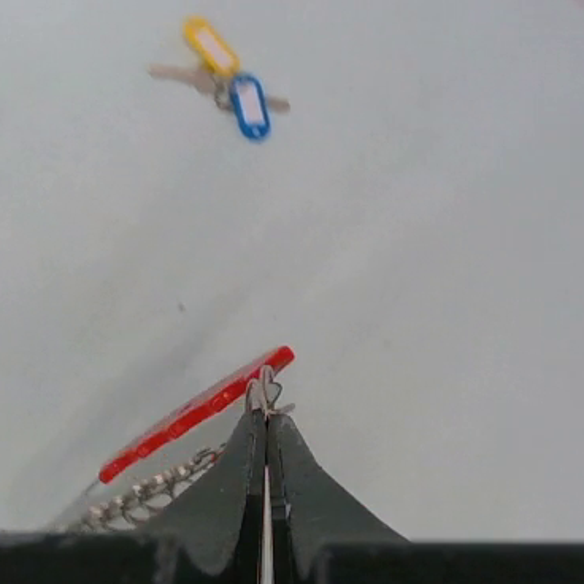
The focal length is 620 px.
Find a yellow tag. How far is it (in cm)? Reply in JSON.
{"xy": [203, 38], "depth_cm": 43.0}
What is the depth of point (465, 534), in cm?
37.8
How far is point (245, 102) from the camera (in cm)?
42.2
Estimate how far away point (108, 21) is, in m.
0.425
